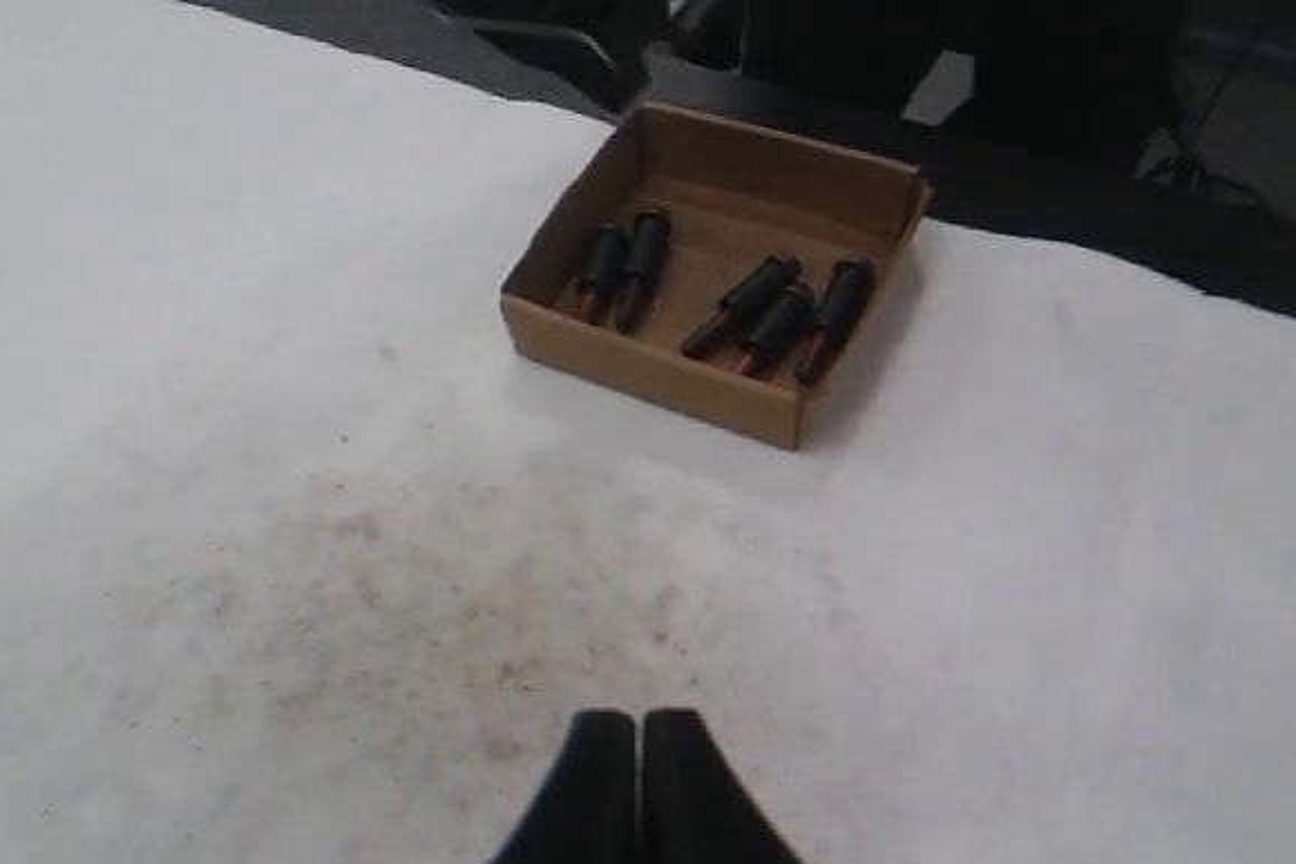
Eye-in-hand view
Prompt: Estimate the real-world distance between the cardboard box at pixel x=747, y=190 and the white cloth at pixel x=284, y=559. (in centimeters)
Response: I get 30.2 centimeters.

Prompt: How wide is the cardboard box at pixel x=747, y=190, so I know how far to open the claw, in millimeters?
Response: Something like 164 millimeters.

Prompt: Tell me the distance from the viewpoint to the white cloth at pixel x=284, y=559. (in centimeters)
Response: The depth is 48.4 centimeters.

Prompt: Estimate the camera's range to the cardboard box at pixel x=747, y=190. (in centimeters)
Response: Estimated at 58.4 centimeters.

